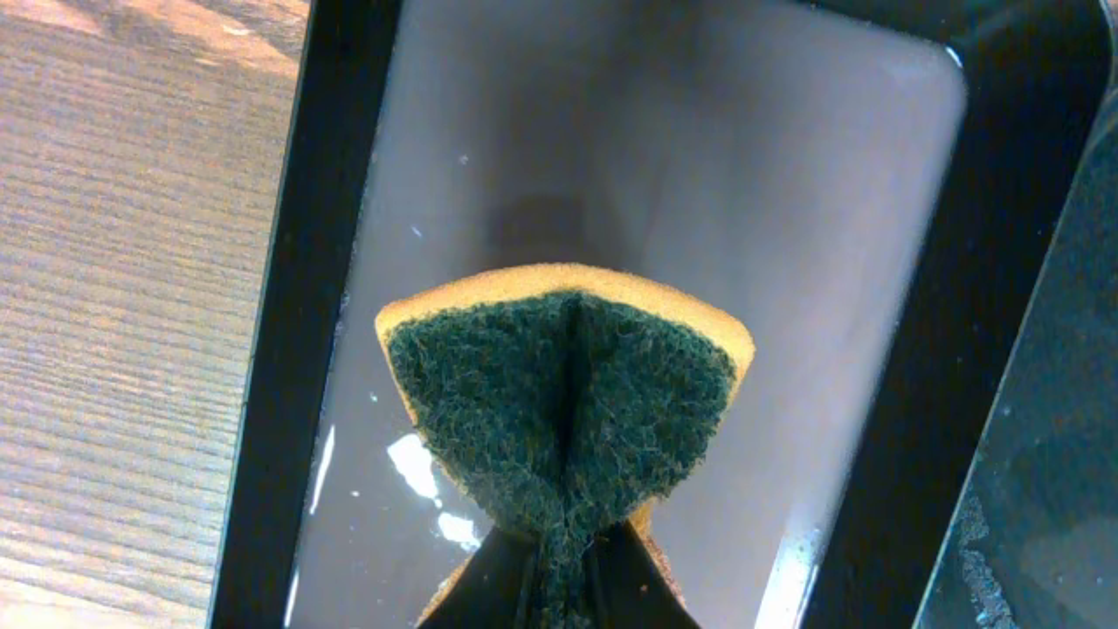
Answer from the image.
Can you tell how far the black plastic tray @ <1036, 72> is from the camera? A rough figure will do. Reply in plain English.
In camera coordinates, the black plastic tray @ <1036, 72> has a depth of 153mm.

